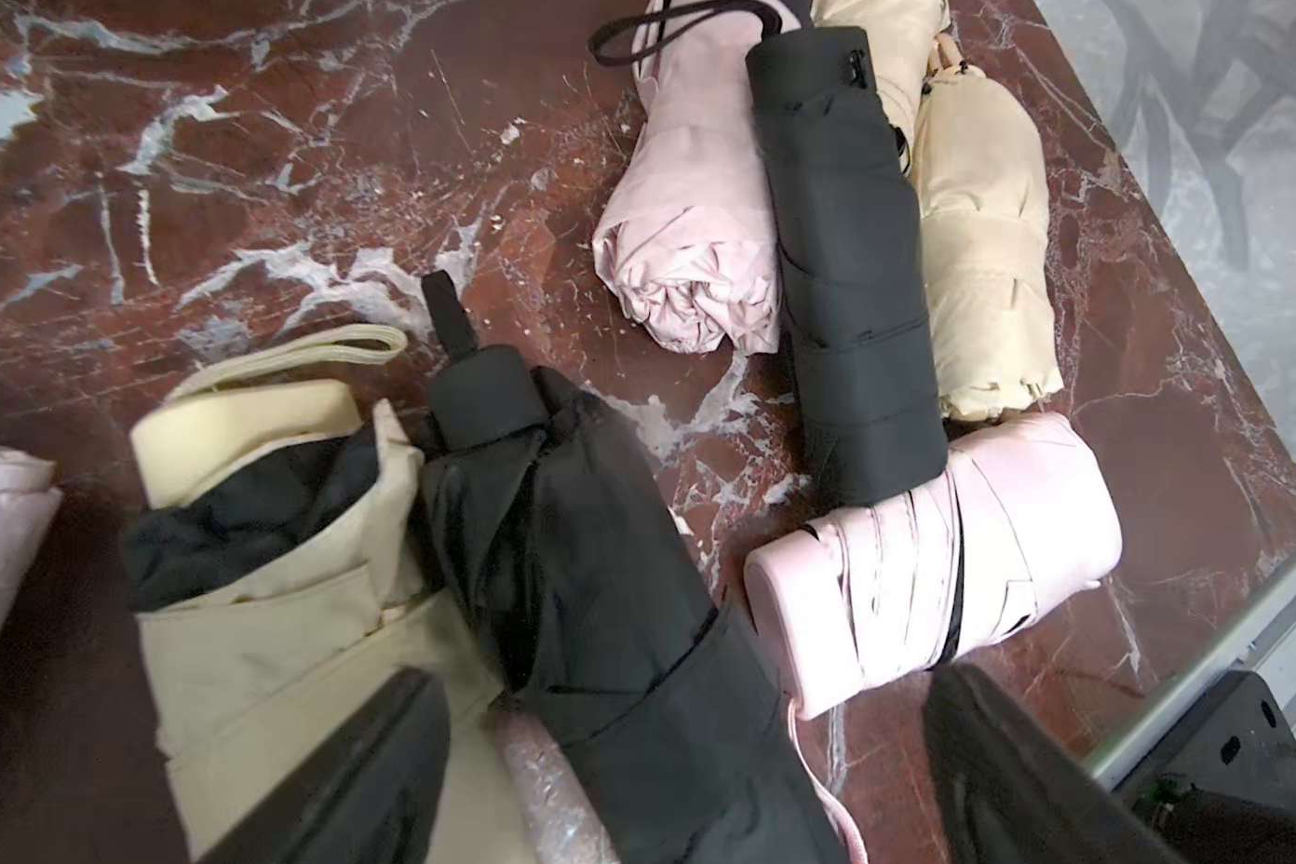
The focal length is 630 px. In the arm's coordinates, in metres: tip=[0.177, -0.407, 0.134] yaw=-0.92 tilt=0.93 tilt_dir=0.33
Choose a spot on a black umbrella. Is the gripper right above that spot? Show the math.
Black umbrella: at (636, 667)
Going straight down, the gripper lands at: (578, 671)
Error right in the picture ≈ 0.015 m
Error up in the picture ≈ 0.001 m
Picture right, in the arm's axes = (cos(yaw), sin(yaw)) = (cos(-0.92), sin(-0.92)) = (0.606, -0.796)
Picture up, in the arm's axes = (-sin(yaw), cos(yaw)) = (0.796, 0.606)
Move = error right × picture right + error up × picture up = 0.015 × (0.606, -0.796) + 0.001 × (0.796, 0.606) = (0.010, -0.011) m
New position = tip + move = (0.177, -0.407) + (0.010, -0.011) = (0.187, -0.418) m
Length of the move = √(0.010² + (-0.011)²) = 0.015 m
Lined up (within 0.02 m)? 0.015 < 0.02, so yes
